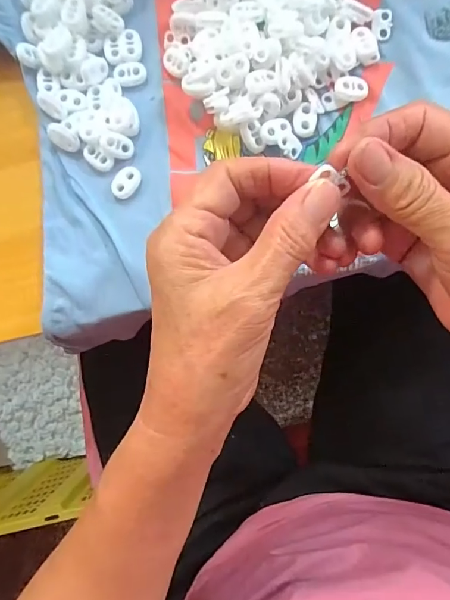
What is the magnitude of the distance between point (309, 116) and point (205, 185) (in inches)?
5.25

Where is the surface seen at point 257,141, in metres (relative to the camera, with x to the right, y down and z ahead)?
(0.021, -0.103, 0.279)

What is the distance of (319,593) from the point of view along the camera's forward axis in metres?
0.267

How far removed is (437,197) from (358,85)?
0.141 meters

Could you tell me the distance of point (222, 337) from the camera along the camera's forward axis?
172 millimetres

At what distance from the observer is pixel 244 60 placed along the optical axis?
26.6 cm

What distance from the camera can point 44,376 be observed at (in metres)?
0.781

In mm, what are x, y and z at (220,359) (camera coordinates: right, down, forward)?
(-2, 24, 173)

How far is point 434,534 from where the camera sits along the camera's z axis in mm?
310

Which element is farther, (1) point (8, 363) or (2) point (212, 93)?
(1) point (8, 363)

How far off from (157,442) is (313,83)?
0.238m

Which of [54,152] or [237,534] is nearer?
[54,152]

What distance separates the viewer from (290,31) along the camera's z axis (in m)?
0.264

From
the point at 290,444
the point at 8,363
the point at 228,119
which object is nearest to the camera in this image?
the point at 228,119

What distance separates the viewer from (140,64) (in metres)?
0.293

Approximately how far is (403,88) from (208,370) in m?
0.234

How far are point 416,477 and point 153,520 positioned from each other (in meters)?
0.262

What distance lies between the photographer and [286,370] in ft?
2.632

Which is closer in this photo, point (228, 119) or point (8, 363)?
point (228, 119)

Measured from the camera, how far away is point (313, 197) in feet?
0.596

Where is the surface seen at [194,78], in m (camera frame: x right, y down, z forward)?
(-0.020, -0.142, 0.272)

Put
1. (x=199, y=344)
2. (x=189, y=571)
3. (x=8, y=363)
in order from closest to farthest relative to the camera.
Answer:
(x=199, y=344) → (x=189, y=571) → (x=8, y=363)

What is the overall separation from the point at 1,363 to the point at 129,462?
69.7 cm
